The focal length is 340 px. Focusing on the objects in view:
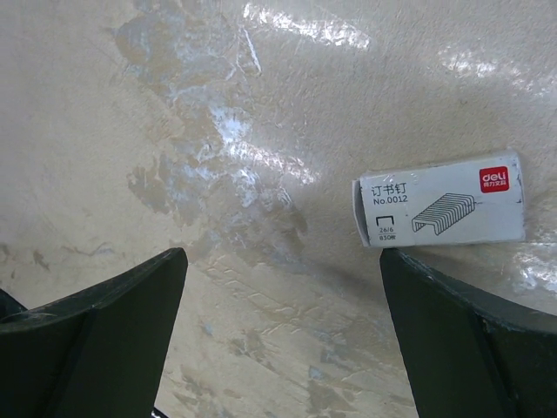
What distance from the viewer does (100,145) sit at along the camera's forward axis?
0.738 feet

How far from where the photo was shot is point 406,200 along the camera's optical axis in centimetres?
13.0

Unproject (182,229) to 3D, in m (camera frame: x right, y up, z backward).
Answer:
(-0.064, -0.009, -0.211)

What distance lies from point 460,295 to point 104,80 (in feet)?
0.73

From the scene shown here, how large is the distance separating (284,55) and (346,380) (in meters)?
0.17

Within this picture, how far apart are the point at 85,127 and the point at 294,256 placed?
167 millimetres

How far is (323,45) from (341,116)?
3.1cm

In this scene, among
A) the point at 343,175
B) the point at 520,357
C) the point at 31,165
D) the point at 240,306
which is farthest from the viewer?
the point at 31,165

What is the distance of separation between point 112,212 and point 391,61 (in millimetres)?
201

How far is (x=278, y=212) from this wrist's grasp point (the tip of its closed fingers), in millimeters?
34

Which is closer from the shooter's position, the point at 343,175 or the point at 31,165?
the point at 343,175

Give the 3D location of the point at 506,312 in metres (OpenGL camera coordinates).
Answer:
(0.050, -0.022, -0.077)

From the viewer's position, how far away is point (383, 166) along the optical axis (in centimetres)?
14.8

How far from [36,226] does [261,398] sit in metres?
0.23

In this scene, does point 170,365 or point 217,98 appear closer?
point 217,98

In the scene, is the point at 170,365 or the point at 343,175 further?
the point at 170,365

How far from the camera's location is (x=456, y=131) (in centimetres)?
13.2

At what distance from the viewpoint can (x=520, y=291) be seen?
13.6 cm

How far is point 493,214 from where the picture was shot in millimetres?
118

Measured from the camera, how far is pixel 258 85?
0.16 m

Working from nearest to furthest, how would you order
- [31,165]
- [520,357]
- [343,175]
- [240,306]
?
[520,357]
[343,175]
[240,306]
[31,165]

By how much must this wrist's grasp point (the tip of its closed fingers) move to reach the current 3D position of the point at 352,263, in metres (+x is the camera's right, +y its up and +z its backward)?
(0.034, -0.006, -0.017)

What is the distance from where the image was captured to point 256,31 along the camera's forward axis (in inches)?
6.18

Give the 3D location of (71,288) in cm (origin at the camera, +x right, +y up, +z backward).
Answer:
(-18.1, -6.3, -28.8)

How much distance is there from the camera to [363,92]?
0.14 meters

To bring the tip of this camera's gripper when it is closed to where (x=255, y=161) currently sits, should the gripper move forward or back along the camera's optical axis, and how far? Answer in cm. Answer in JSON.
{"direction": "forward", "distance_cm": 2.6}

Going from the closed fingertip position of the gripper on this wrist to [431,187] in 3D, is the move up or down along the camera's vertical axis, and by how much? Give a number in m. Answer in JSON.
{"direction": "up", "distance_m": 0.028}
